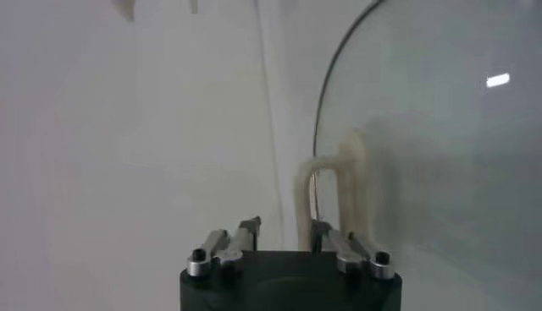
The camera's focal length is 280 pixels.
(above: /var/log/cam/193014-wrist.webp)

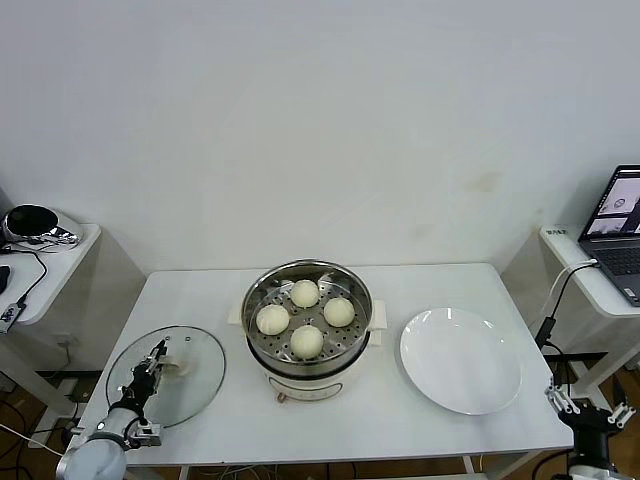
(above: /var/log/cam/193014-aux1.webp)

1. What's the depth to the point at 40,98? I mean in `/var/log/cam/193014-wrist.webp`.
50.2 cm
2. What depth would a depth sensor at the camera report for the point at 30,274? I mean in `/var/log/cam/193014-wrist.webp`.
49.2 cm
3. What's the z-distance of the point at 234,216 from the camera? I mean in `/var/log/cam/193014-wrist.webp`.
55.7 cm
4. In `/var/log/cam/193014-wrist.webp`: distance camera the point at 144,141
53.1 cm
